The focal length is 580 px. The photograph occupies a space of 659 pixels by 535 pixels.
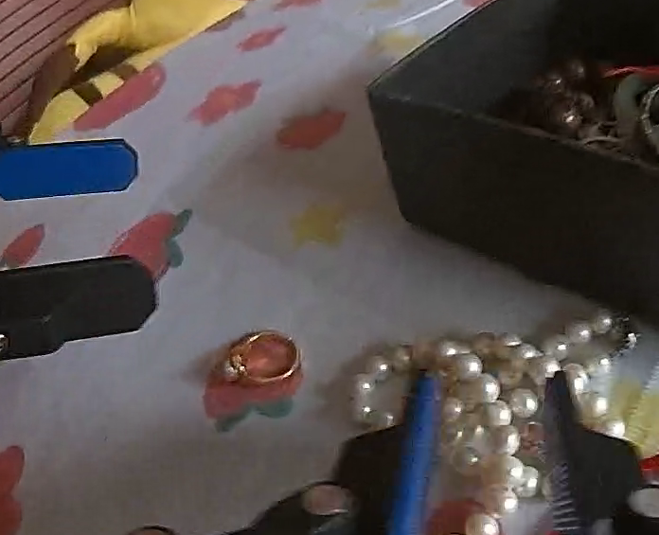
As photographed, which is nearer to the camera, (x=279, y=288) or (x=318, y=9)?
(x=279, y=288)

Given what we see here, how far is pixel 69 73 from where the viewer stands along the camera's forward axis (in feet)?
2.026

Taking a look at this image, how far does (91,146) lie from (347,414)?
0.124m

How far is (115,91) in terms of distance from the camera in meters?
0.402

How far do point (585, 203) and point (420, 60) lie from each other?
7.6cm

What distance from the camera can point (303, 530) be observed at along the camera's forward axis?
7.5cm

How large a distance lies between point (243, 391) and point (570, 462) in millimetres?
118

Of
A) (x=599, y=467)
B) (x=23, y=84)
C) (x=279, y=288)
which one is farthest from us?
(x=23, y=84)

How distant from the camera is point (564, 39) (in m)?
0.224

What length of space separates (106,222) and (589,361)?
9.03 inches

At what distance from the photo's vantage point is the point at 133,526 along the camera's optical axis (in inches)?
6.30

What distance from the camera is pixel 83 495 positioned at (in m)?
0.173

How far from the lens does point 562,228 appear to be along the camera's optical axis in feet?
0.477

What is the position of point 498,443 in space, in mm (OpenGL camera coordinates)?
(38, -42, -129)

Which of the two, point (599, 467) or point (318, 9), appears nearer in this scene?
point (599, 467)

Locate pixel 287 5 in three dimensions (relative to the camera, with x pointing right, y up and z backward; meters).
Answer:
(-0.041, 0.195, -0.412)

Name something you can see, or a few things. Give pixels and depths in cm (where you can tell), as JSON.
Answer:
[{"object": "gold ring", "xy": [263, 356]}, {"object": "black open box", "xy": [588, 214], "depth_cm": 13.4}, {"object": "yellow striped plush toy", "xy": [133, 34], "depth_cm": 65.8}, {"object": "pearl necklace", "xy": [493, 394]}]

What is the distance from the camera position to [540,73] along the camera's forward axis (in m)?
0.223
